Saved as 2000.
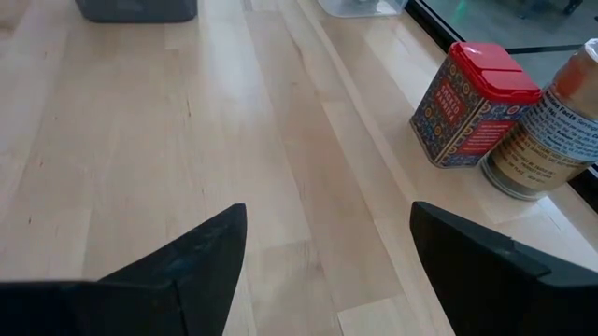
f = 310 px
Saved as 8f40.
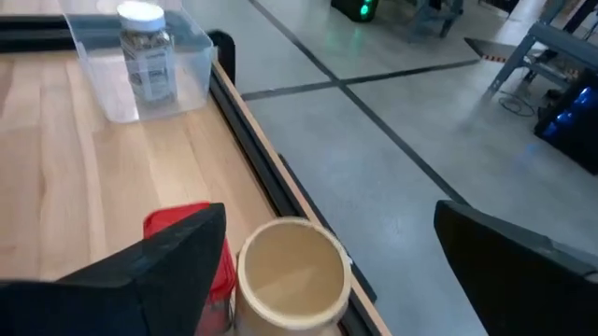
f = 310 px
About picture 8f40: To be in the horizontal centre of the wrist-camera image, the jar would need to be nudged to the right.
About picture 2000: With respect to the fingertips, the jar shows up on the right side of the frame.
